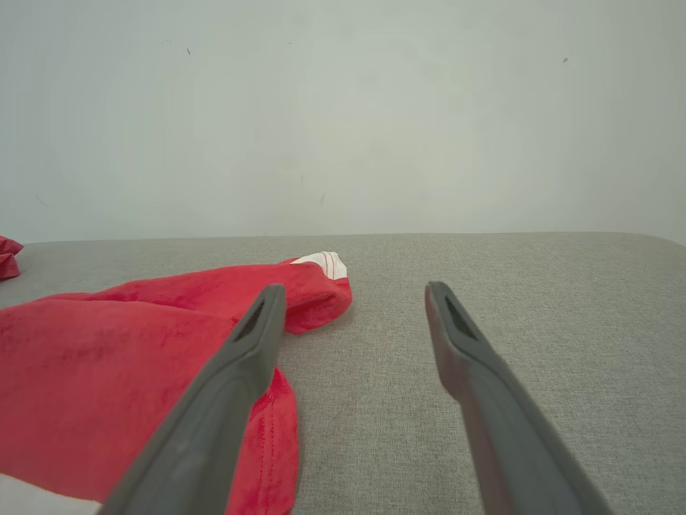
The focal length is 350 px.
Prompt: In terms of distance from the camera, by what margin does the spot at pixel (69, 317) exceed the spot at pixel (453, 332)?
(a) 22.4 cm
(b) 12.0 cm
Response: (b)

Prompt: So how far away from us is the spot at pixel (98, 450) in this picture?
(a) 11.6 cm
(b) 18.2 cm
(c) 4.7 cm
(d) 7.3 cm
Response: (b)

Prompt: Is the spot at pixel (283, 121) at a shallower depth than the spot at pixel (114, 442)?
(a) Yes
(b) No
Response: (b)

Prompt: What is the true 3D distance from the spot at pixel (98, 450) to the spot at pixel (453, 332)?
(a) 31.2 cm
(b) 13.0 cm
(c) 20.1 cm
(d) 8.4 cm
Response: (c)

Prompt: Which one's nearer, the spot at pixel (309, 480) or the spot at pixel (374, 347)?
(a) the spot at pixel (309, 480)
(b) the spot at pixel (374, 347)
Response: (a)

